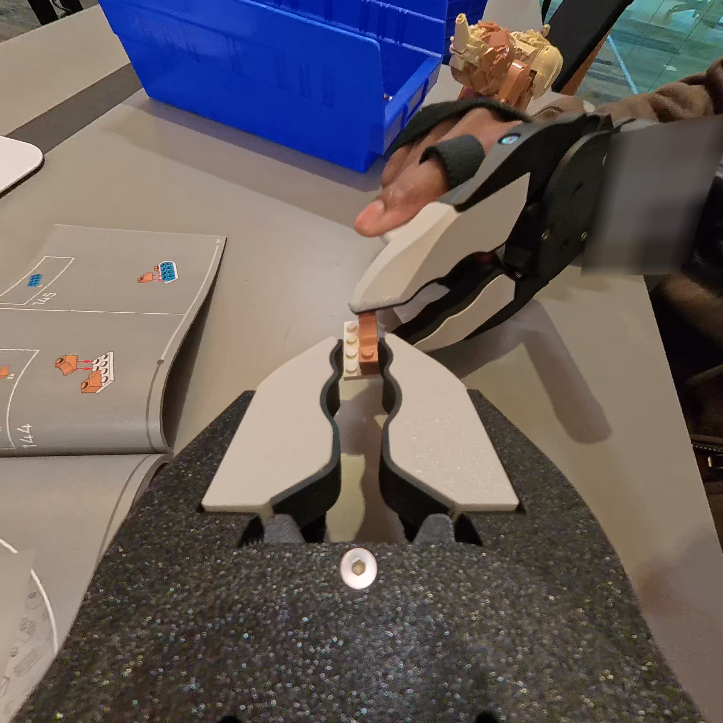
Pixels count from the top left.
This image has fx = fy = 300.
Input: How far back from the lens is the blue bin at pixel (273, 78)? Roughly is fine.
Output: 27 cm
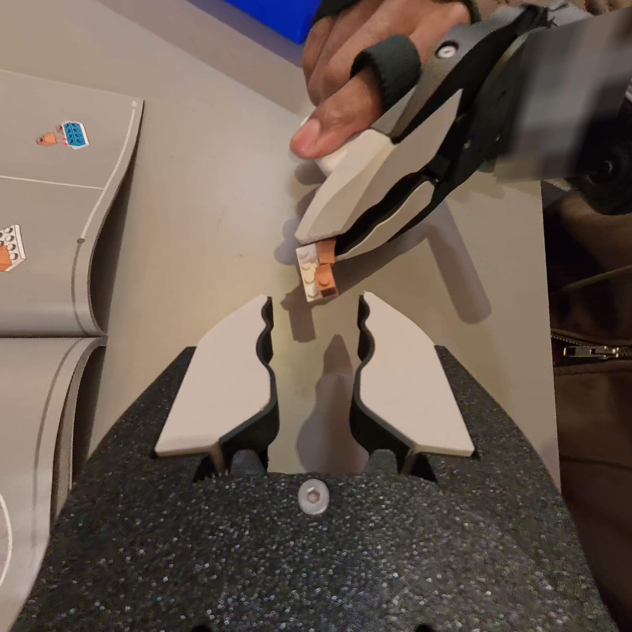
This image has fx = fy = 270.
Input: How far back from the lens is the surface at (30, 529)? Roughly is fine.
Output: 11 cm
